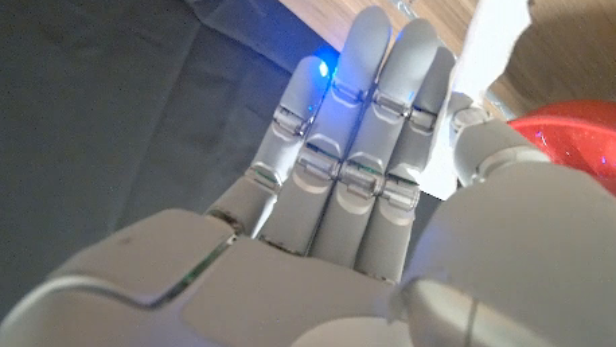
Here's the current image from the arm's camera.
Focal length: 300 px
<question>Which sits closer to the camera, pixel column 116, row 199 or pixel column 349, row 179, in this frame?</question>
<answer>pixel column 349, row 179</answer>
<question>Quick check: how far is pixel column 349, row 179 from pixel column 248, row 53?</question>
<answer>20.1 inches</answer>
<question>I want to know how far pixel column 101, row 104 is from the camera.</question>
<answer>21.4 inches</answer>
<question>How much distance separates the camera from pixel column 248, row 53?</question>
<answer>22.1 inches</answer>
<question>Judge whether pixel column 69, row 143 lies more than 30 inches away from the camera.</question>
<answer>no</answer>
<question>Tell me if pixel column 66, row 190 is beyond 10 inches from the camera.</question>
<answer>yes</answer>
